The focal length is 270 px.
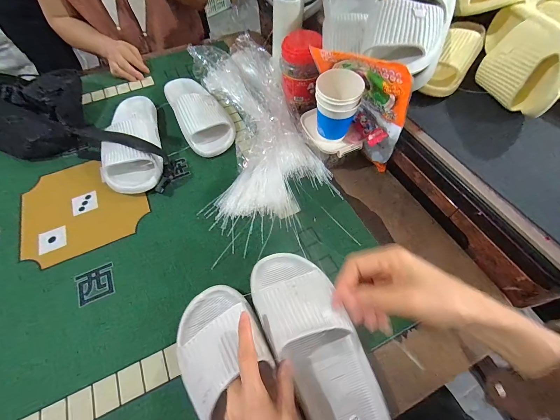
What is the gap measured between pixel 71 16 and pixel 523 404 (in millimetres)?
1247

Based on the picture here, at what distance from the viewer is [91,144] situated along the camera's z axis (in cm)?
59.8

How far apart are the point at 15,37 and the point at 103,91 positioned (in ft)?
2.539

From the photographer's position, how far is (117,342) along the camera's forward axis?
0.435m

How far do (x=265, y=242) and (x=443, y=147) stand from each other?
0.318m

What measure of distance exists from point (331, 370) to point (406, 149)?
0.367m

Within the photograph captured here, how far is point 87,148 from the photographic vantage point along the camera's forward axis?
0.589 metres

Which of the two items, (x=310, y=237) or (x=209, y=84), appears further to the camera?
(x=209, y=84)

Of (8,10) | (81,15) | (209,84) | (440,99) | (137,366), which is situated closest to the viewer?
(137,366)

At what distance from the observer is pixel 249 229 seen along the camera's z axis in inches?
17.83

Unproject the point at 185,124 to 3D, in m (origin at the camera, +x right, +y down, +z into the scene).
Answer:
(-0.192, -0.174, 0.552)

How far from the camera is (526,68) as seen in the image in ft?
1.337

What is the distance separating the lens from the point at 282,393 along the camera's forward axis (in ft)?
0.927

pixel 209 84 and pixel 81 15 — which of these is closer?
pixel 209 84

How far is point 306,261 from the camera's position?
0.399 meters

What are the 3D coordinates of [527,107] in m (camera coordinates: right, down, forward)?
(0.395, -0.163, 0.432)

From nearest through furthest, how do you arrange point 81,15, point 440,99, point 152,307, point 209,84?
1. point 152,307
2. point 440,99
3. point 209,84
4. point 81,15

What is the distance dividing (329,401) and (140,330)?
0.296 meters

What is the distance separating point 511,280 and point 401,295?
10.80 inches

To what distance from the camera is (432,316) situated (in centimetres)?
22.6

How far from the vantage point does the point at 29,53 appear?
3.583 feet

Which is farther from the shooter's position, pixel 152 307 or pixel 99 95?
pixel 99 95

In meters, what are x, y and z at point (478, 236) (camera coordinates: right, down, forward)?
(0.300, 0.041, 0.410)
